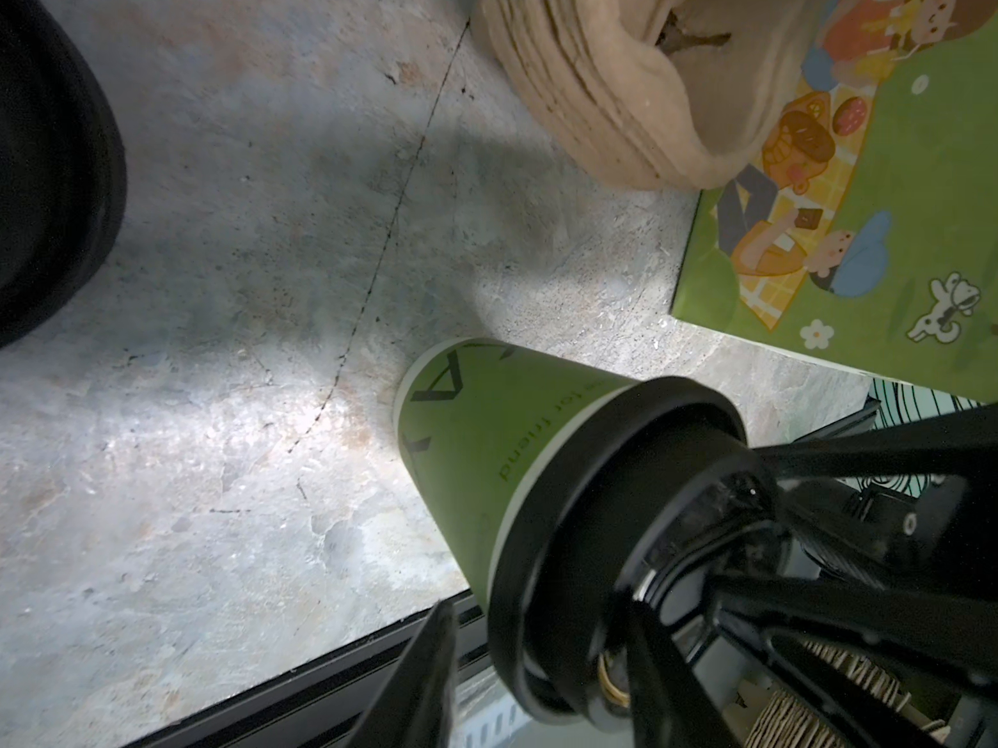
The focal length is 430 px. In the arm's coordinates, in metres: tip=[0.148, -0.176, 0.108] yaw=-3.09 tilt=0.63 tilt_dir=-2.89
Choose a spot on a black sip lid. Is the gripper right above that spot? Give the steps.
Black sip lid: at (567, 545)
Going straight down, the gripper lands at: (529, 624)
Error right in the picture ≈ 0.006 m
Error up in the picture ≈ 0.020 m
Picture right, in the arm's axes = (cos(yaw), sin(yaw)) = (cos(-3.09), sin(-3.09)) = (-0.999, -0.052)
Picture up, in the arm's axes = (-sin(yaw), cos(yaw)) = (0.052, -0.999)
Move = error right · picture right + error up · picture up = 0.006 · (-0.999, -0.052) + 0.020 · (0.052, -0.999) = (-0.005, -0.020) m
New position = tip + move = (0.148, -0.176) + (-0.005, -0.020) = (0.143, -0.196) m
Distance to move = √((-0.005)² + (-0.020)²) = 0.021 m
Lined up (within 0.02 m)? 0.021 ≥ 0.02, so no
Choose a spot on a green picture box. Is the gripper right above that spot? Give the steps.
Green picture box: at (992, 213)
Going straight down, the gripper lands at: (529, 624)
Error right in the picture ≈ 0.201 m
Error up in the picture ≈ 0.079 m
Picture right, in the arm's axes = (cos(yaw), sin(yaw)) = (cos(-3.09), sin(-3.09)) = (-0.999, -0.052)
Picture up, in the arm's axes = (-sin(yaw), cos(yaw)) = (0.052, -0.999)
Move = error right · picture right + error up · picture up = 0.201 · (-0.999, -0.052) + 0.079 · (0.052, -0.999) = (-0.197, -0.089) m
New position = tip + move = (0.148, -0.176) + (-0.197, -0.089) = (-0.049, -0.265) m
Distance to move = √((-0.197)² + (-0.089)²) = 0.216 m
Lined up (within 0.02 m)? 0.216 ≥ 0.02, so no
